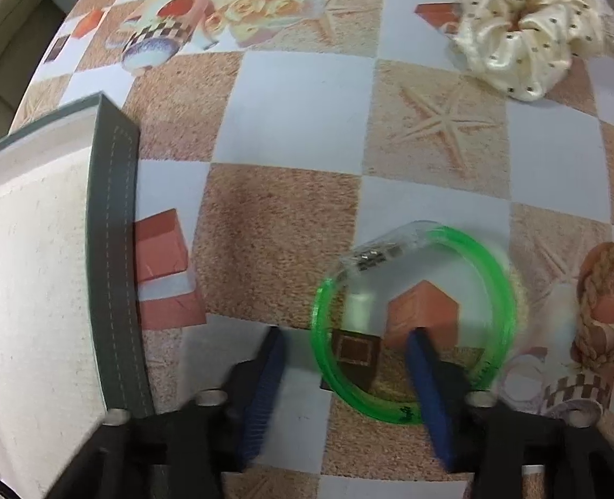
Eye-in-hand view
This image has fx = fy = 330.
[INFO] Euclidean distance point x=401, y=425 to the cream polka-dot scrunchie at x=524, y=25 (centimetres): 19.3
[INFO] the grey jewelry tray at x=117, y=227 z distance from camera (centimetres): 12.2
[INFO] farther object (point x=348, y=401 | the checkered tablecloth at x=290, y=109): checkered tablecloth at x=290, y=109
